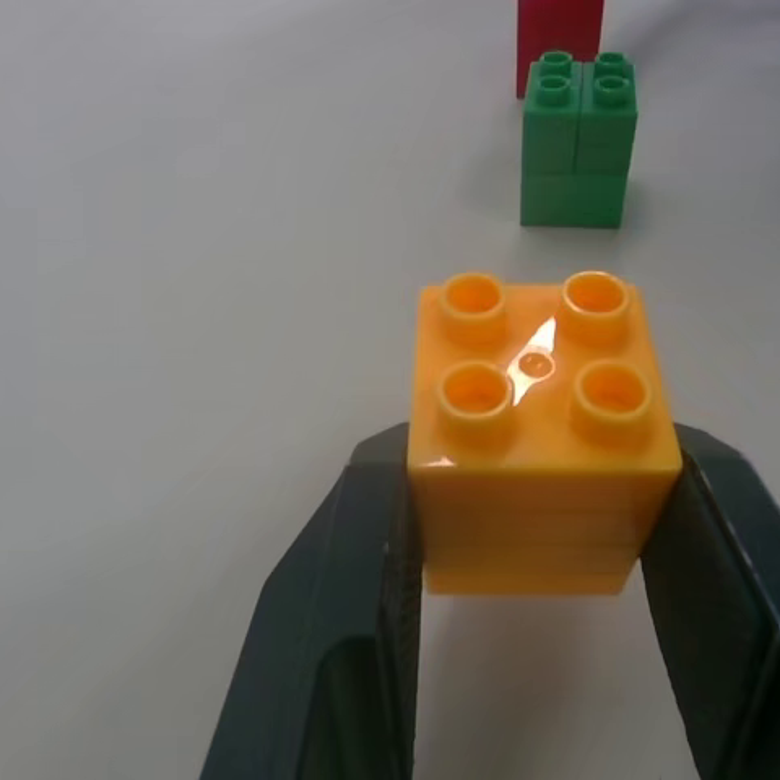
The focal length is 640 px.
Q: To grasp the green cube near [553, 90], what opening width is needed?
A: About 0.015 meters
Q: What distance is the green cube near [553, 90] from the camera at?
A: About 0.176 meters
